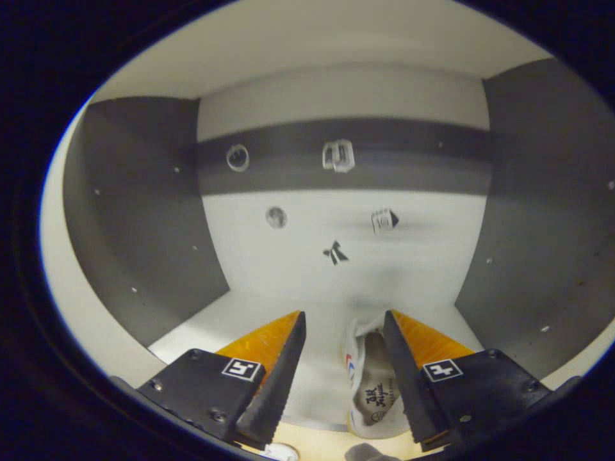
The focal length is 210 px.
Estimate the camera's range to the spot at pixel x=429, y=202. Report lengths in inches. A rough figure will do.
10in
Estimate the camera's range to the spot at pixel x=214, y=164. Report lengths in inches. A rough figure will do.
13in
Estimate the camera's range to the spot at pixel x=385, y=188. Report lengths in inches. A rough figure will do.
10in
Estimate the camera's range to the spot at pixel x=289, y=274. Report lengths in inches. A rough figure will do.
14in
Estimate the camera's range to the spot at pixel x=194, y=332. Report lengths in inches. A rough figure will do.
11in
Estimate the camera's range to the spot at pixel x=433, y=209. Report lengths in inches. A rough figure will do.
10in
